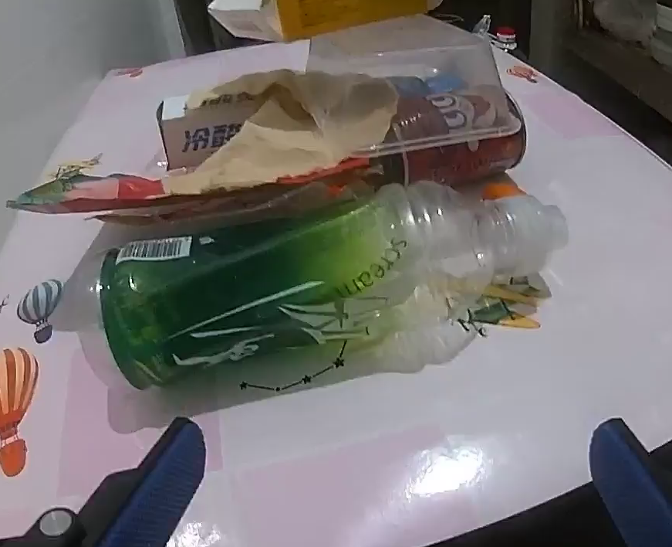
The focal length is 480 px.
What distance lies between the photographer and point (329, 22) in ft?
0.818

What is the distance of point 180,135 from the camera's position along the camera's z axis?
0.295 metres

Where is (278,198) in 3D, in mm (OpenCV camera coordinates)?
(-24, -31, 196)

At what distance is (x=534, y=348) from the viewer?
19.9 cm

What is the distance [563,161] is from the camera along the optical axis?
0.310 meters

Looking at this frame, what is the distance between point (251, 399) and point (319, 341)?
1.59 inches

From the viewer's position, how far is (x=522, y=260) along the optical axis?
0.204 m

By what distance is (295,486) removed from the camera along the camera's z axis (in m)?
0.168

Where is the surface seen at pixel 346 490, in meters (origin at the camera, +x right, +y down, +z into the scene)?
(0.003, 0.080, 0.164)

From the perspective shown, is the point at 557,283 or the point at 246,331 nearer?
the point at 246,331

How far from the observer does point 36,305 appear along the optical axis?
10.16 inches

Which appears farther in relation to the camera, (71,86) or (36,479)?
(71,86)

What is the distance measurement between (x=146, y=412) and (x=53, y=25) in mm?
576

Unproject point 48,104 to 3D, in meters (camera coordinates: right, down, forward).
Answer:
(-0.363, -0.211, 0.489)

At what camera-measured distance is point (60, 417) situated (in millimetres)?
202

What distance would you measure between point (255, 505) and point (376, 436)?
5.5 cm

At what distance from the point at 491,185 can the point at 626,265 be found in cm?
9.8

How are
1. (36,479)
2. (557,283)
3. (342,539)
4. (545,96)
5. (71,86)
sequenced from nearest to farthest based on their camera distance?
(342,539) → (36,479) → (557,283) → (545,96) → (71,86)

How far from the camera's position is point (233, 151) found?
0.248 metres

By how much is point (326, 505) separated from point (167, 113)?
254 millimetres

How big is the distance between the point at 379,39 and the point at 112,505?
26.0 cm

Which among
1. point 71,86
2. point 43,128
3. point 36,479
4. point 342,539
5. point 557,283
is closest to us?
point 342,539

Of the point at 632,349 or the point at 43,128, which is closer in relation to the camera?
the point at 632,349
